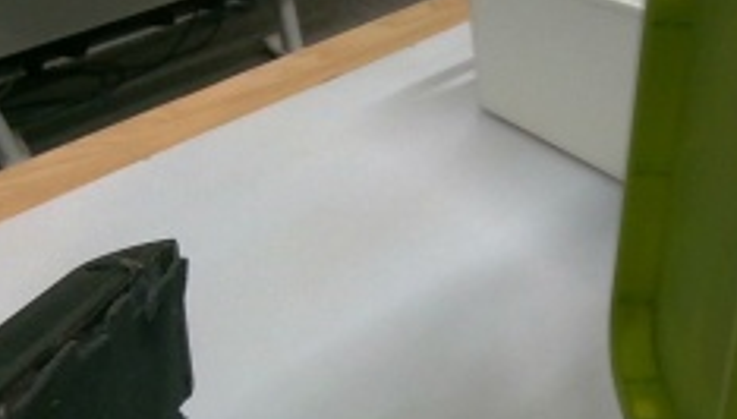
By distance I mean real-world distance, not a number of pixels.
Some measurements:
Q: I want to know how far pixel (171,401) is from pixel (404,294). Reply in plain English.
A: approx 0.211 m
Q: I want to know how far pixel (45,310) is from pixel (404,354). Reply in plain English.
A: approx 0.204 m
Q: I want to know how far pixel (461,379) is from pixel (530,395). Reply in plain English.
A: approx 0.027 m
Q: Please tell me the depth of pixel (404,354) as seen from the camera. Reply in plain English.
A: Close to 0.272 m.
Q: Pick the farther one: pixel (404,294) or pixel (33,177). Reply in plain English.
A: Pixel (33,177) is further away.
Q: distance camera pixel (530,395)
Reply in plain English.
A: 0.248 m from the camera.
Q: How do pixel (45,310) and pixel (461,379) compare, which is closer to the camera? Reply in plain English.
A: That's pixel (45,310).
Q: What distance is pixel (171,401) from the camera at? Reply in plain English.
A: Around 0.093 m.
